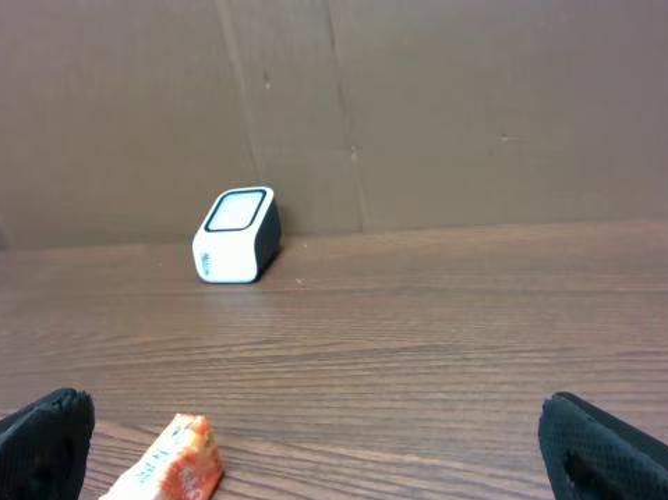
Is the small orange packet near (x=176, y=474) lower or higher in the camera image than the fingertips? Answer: Lower.
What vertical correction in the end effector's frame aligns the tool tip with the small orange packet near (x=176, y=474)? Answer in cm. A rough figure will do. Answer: Down 16 cm.
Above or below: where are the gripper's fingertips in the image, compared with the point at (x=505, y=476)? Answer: Above.
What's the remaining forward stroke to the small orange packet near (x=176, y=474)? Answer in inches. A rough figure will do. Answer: 5 in.
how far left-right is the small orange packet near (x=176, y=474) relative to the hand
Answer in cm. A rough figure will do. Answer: Left 9 cm.
